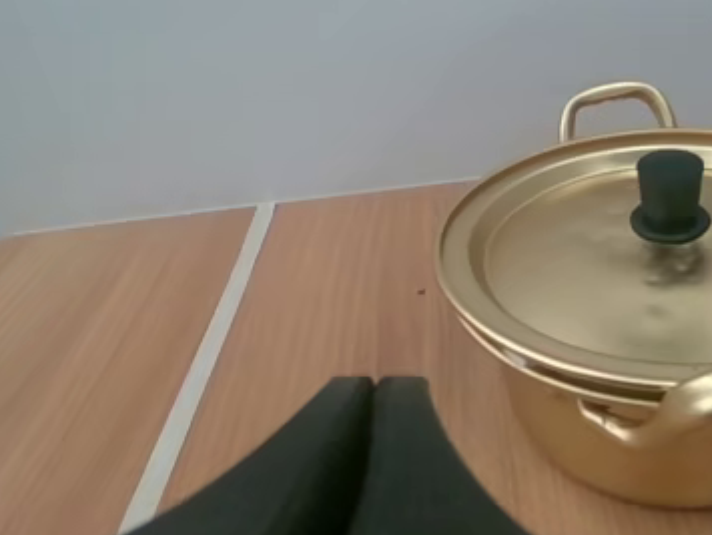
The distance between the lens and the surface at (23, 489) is 13.5 in.
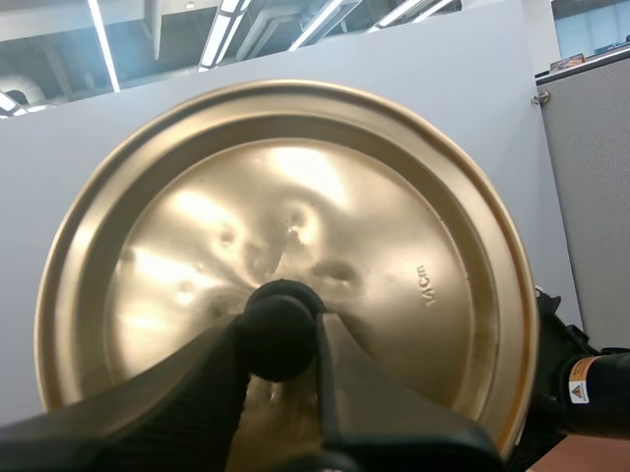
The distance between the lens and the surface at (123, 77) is 143.1 in.
